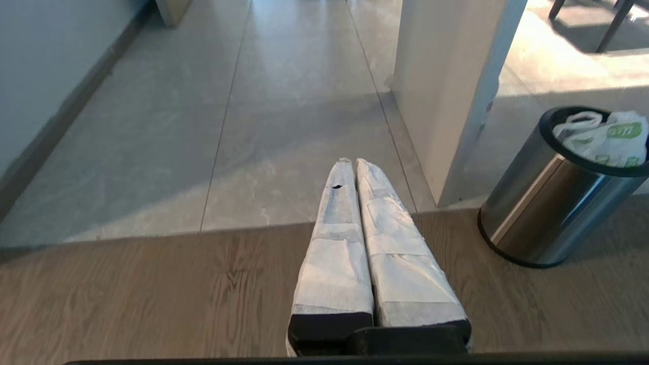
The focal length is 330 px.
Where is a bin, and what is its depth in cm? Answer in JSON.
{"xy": [557, 193], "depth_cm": 64.6}
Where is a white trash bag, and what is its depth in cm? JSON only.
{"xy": [609, 142], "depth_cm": 58.5}
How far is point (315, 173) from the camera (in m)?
1.05
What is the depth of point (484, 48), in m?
0.61
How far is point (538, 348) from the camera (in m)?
0.69
